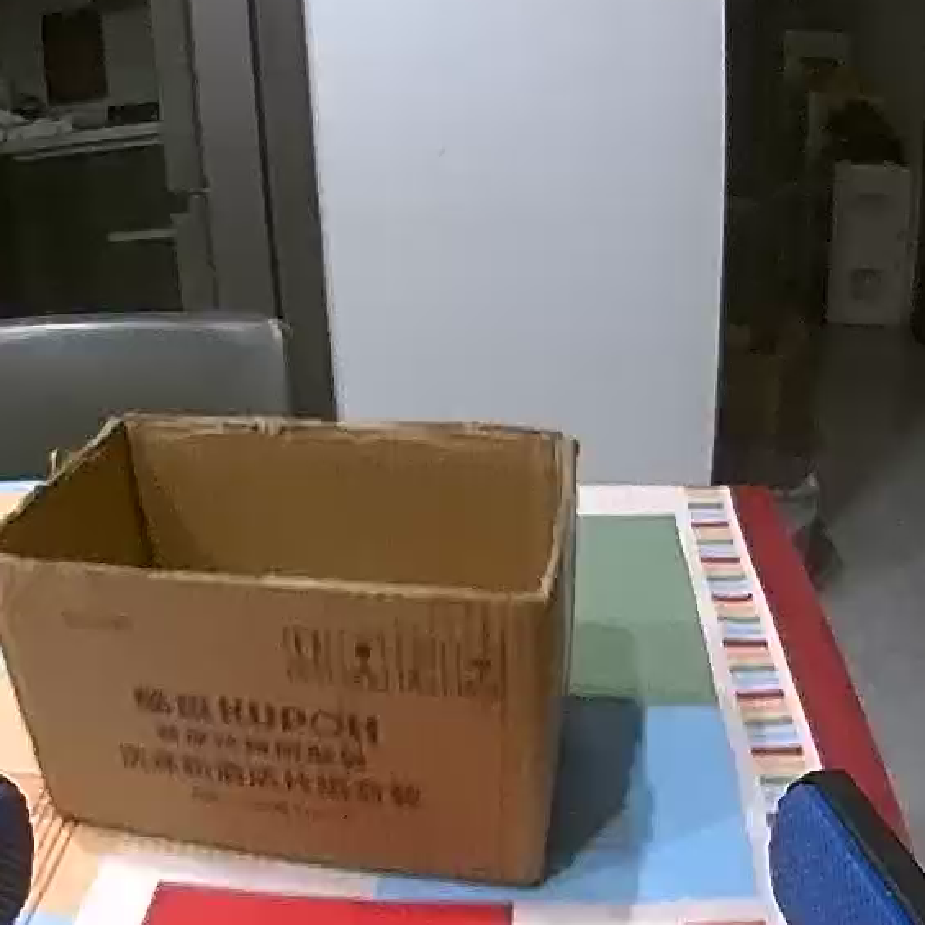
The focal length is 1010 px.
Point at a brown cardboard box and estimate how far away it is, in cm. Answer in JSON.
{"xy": [264, 634], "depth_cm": 37.0}
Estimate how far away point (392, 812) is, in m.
0.400
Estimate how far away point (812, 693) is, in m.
0.510
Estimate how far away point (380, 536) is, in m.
0.510
